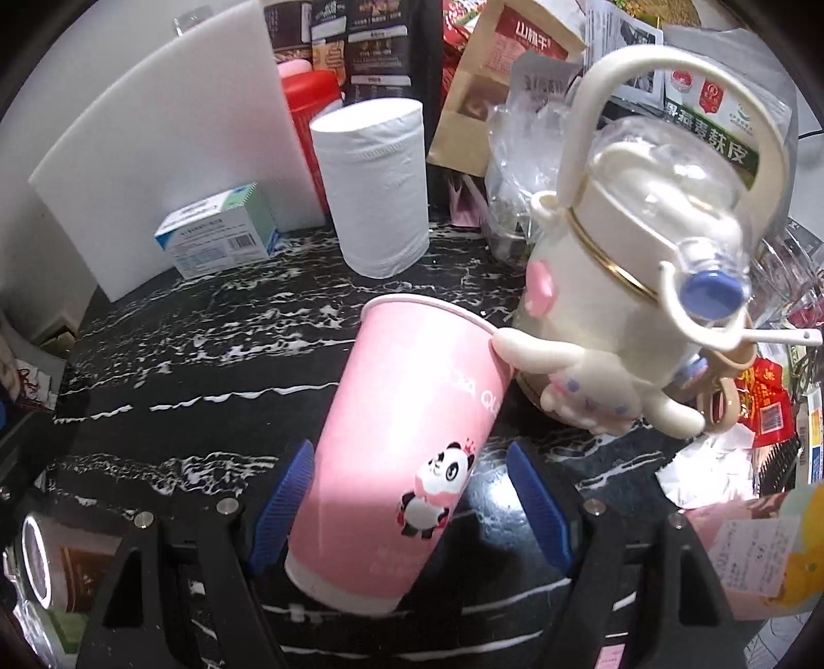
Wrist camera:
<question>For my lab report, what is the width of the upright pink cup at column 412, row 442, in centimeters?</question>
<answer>Approximately 6.8 cm</answer>
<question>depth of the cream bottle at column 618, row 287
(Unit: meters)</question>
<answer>Approximately 0.093 m</answer>
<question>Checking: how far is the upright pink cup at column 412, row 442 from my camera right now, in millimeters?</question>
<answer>Approximately 119 mm</answer>
